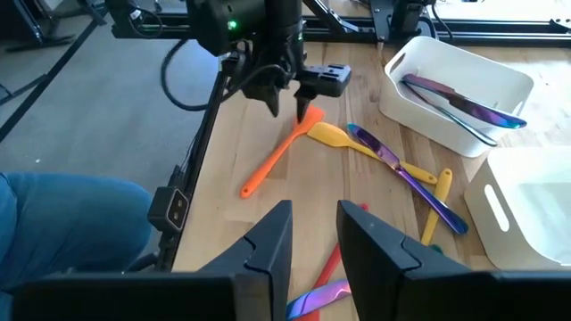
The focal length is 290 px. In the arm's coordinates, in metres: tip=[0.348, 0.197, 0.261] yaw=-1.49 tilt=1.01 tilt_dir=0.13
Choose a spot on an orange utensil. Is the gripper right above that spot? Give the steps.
Orange utensil: pixel (277, 156)
Spot straight below the gripper: below the picture
Offset right in the picture ≈ -0.054 m
Offset up in the picture ≈ 0.226 m
Picture right, in the arm's axes = (cos(yaw), sin(yaw)) = (cos(-1.49), sin(-1.49)) = (0.081, -0.997)
Picture up, in the arm's axes = (-sin(yaw), cos(yaw)) = (0.997, 0.081)
Move = offset right × picture right + offset up × picture up = -0.054 × (0.081, -0.997) + 0.226 × (0.997, 0.081) = (0.221, 0.072) m
Target = tip + move = (0.348, 0.197) + (0.221, 0.072) = (0.569, 0.269) m
Distance to move = √(0.221² + 0.072²) = 0.232 m
Lined up (within 0.02 m)? 0.232 ≥ 0.02, so no
